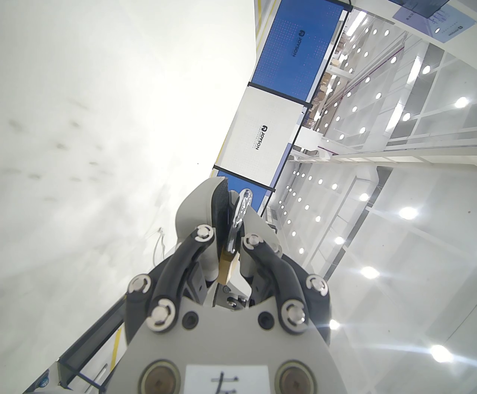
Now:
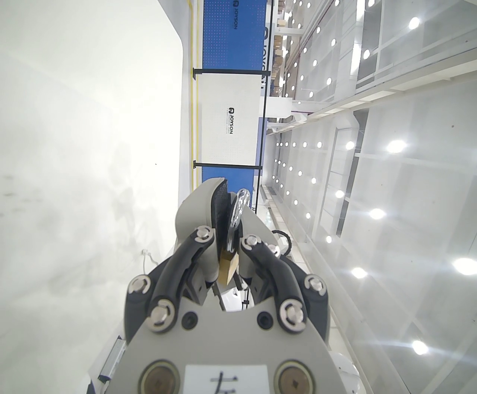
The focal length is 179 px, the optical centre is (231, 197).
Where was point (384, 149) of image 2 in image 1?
[396, 211]
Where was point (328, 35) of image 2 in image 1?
[376, 87]
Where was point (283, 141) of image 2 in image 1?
[300, 171]
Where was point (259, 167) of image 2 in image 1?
[272, 189]
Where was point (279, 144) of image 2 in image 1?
[296, 173]
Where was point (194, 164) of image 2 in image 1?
[213, 166]
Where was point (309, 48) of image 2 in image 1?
[353, 94]
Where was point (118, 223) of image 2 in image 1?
[151, 209]
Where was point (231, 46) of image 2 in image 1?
[284, 70]
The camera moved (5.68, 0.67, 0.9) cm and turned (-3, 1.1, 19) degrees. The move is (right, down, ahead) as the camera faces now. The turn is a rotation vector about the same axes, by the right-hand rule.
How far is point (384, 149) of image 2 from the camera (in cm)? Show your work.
Match in image 1: (396, 211)
Lens distortion: too large to triangulate
Depth ≈ 660.5 cm
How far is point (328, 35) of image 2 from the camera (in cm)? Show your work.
Match in image 1: (376, 87)
Lens distortion: too large to triangulate
Depth ≈ 813.5 cm
